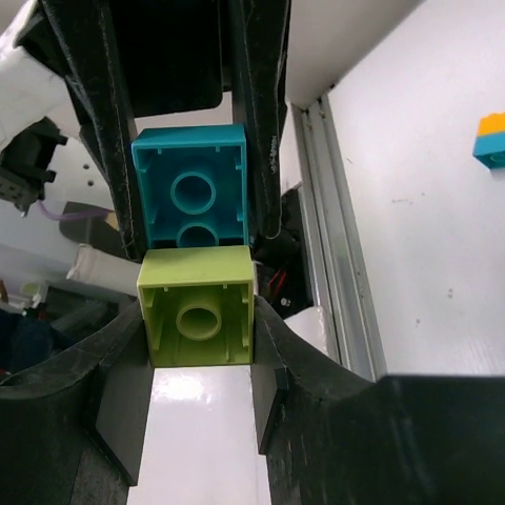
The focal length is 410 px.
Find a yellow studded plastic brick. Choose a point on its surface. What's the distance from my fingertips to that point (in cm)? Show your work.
Where the fingertips would meet: at (203, 302), depth ~ 14.9 cm
Yellow studded plastic brick: at (195, 289), depth ~ 12.3 cm
Forward = object depth - fingertip depth = 12.3 - 14.9 = -2.6 cm
Right of the fingertips ~ -0.1 cm
Down from the fingertips ~ -0.7 cm
Straight-line distance = sqrt(forward**2 + right**2 + down**2) = sqrt((-2.6)**2 + (-0.1)**2 + (-0.7)**2) = 2.7 cm
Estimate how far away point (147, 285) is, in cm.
11.2
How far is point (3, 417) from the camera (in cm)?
4.7
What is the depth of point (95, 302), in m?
2.667
